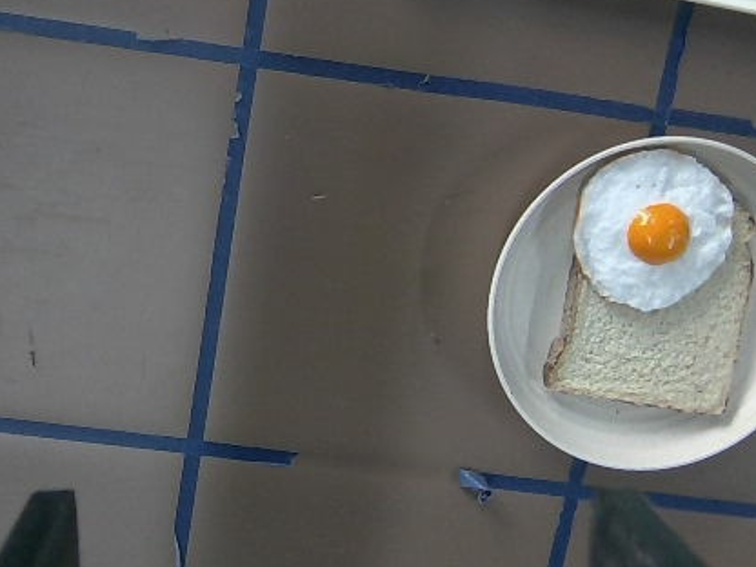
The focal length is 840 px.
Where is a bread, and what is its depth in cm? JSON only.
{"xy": [666, 358], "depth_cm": 49.6}
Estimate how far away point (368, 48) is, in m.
0.476
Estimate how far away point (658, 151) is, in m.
0.469
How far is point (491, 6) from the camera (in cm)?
47.4
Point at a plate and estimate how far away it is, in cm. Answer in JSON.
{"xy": [609, 433], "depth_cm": 51.0}
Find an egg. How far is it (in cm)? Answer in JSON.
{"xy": [653, 222], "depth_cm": 46.5}
